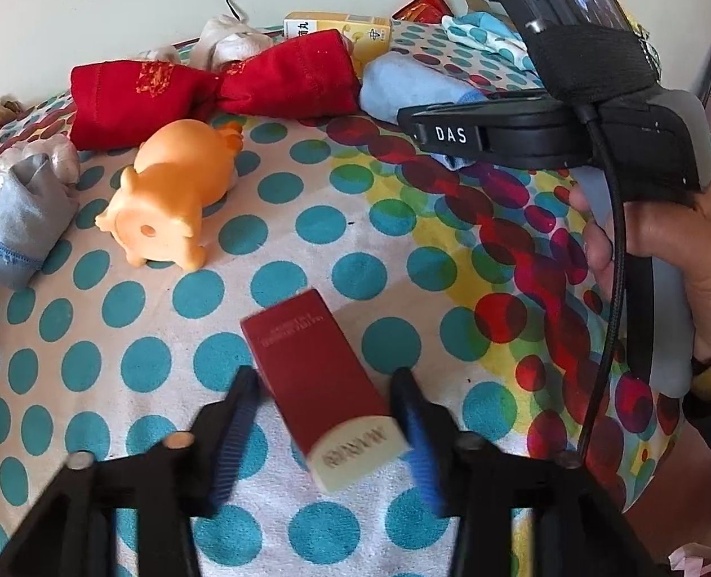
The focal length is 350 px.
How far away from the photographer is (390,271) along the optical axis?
0.505 feet

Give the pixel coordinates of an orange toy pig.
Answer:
(176, 196)

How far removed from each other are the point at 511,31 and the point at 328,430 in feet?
1.609

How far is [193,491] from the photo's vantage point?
0.061 m

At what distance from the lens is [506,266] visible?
16.0cm

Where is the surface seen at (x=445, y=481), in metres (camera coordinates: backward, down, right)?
(-0.068, 0.044, 0.021)

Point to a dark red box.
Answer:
[315, 371]

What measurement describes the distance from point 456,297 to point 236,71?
7.39 inches

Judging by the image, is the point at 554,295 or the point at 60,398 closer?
the point at 60,398

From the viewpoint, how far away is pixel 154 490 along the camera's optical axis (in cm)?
5.5

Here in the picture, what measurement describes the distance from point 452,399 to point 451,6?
1.667 ft

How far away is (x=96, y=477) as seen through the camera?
0.185 feet

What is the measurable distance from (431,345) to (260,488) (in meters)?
0.086

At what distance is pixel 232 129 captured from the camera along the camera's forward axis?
0.154m

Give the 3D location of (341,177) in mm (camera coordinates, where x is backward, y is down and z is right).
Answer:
(-182, -61, -7)

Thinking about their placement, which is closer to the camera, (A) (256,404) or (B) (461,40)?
(A) (256,404)

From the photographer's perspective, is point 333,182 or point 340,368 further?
point 333,182

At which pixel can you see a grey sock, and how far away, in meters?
[28,219], 0.113 meters

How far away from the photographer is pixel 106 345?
0.121 meters

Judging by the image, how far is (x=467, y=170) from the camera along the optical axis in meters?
0.196
